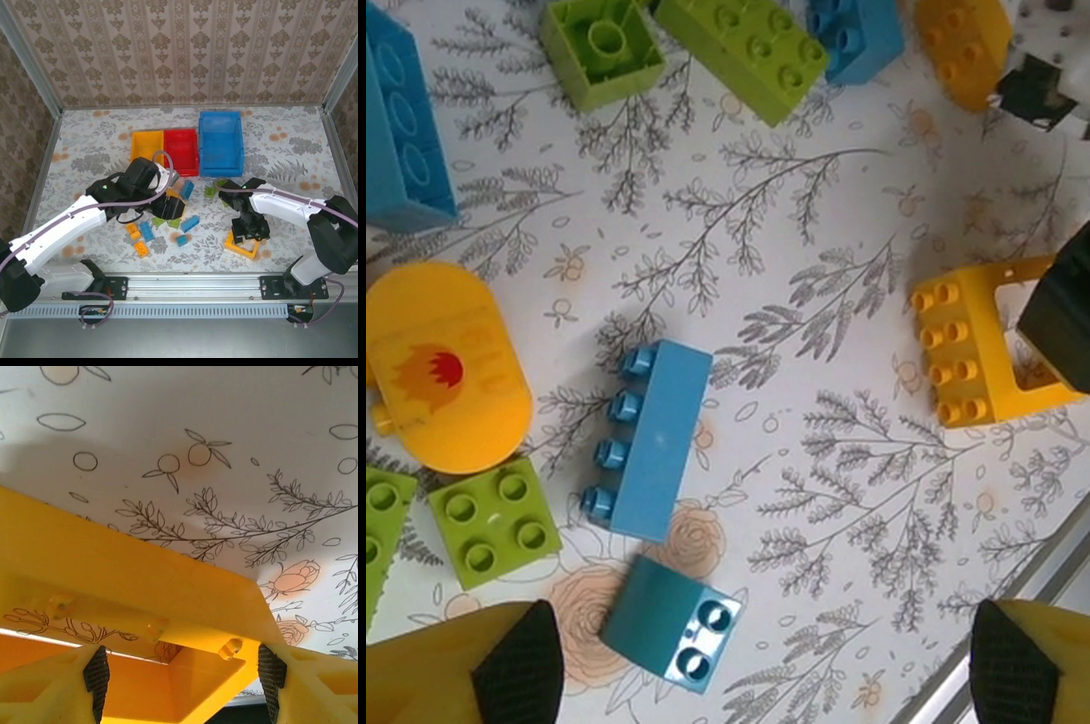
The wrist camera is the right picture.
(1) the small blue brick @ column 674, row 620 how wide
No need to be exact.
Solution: It measures about 4 centimetres.
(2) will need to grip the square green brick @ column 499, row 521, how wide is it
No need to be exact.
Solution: It measures about 3 centimetres.
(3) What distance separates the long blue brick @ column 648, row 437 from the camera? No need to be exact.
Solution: Around 23 centimetres.
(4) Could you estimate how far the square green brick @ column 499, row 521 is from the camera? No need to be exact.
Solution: The square green brick @ column 499, row 521 sits about 22 centimetres away.
